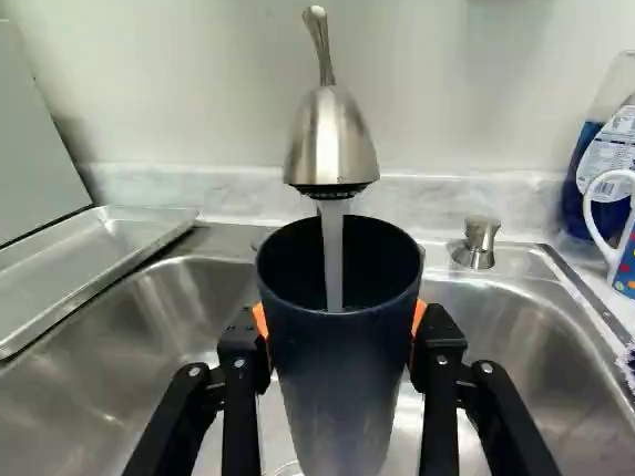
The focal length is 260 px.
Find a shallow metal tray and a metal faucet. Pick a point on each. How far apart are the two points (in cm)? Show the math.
Shallow metal tray: at (73, 252), depth ≈ 40.7 cm
Metal faucet: at (474, 254), depth ≈ 33.9 cm
Gap across the image ≈ 59.4 cm
Depth gap = 40.7 − 33.9 = 6.8 cm
Distance = √(gap across the image² + depth gap²) = √(59.4² + 6.8²) = 59.8 cm
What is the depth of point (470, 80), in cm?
34.3
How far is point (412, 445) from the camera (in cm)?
33.0
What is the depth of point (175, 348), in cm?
40.7
